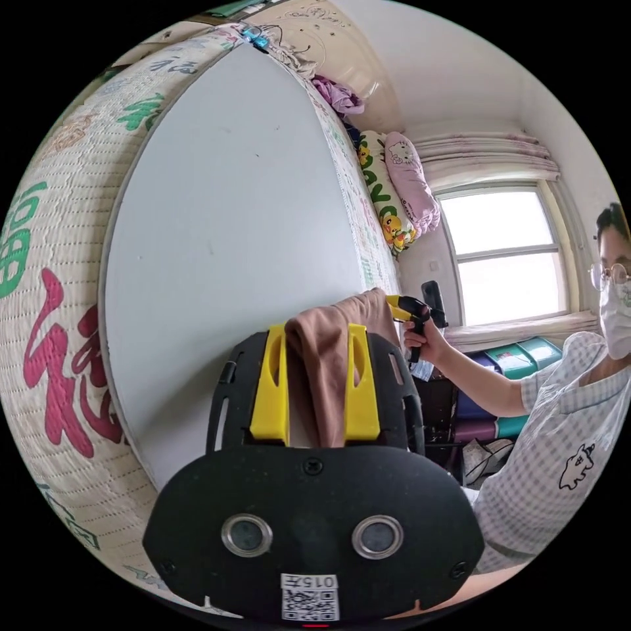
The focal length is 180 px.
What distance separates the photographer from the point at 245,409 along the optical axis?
6.8 cm

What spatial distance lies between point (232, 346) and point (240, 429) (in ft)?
0.217

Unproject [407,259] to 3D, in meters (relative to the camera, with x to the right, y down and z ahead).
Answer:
(0.752, -0.532, 1.404)

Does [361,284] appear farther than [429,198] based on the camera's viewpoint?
No

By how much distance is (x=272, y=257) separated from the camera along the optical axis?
0.531ft

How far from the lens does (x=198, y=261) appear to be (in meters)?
0.100

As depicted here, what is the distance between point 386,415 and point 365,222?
2.091 ft

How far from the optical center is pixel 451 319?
4.185 feet

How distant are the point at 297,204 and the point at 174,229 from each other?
0.169 metres

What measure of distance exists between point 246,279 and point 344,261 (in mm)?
230

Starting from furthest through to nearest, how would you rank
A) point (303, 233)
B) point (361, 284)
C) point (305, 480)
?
1. point (361, 284)
2. point (303, 233)
3. point (305, 480)

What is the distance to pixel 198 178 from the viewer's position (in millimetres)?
97

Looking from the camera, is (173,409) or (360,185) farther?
(360,185)

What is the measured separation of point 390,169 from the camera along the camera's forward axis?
861mm

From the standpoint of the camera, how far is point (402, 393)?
7.4cm

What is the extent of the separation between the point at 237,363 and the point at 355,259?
36.4 centimetres

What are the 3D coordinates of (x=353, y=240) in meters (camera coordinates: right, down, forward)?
(0.083, -0.191, 0.402)

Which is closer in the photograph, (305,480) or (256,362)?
(305,480)

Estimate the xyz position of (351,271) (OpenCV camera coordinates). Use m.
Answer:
(0.066, -0.099, 0.352)

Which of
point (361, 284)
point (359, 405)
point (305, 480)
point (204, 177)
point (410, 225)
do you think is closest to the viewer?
point (305, 480)

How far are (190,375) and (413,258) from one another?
1657mm

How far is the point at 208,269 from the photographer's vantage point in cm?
10.5

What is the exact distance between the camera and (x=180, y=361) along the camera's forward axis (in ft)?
0.270
